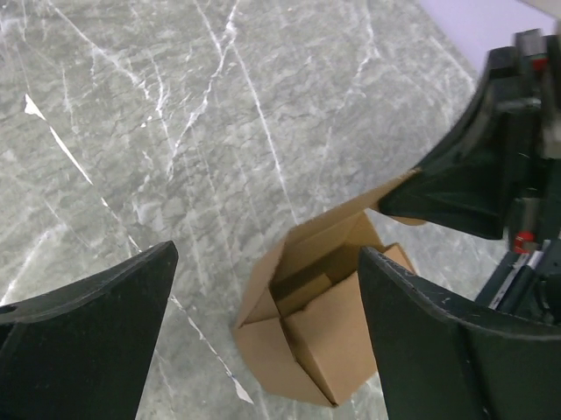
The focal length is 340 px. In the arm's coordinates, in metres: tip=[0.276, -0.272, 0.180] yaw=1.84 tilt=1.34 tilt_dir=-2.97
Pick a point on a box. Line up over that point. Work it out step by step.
Box: at (302, 339)
Where the gripper would land: (203, 309)
Offset right in the picture ≈ 0.042 m
Offset up in the picture ≈ -0.030 m
Picture right, in the arm's axes = (cos(yaw), sin(yaw)) = (cos(1.84), sin(1.84)) = (-0.266, 0.964)
Picture up, in the arm's axes = (-sin(yaw), cos(yaw)) = (-0.964, -0.266)
Move = offset right × picture right + offset up × picture up = 0.042 × (-0.266, 0.964) + (-0.030) × (-0.964, -0.266) = (0.018, 0.048) m
Goal = tip + move = (0.276, -0.272) + (0.018, 0.048) = (0.294, -0.224) m
Length of the move = √(0.018² + 0.048²) = 0.051 m
Lined up already (within 0.02 m)? 0.051 ≥ 0.02, so no
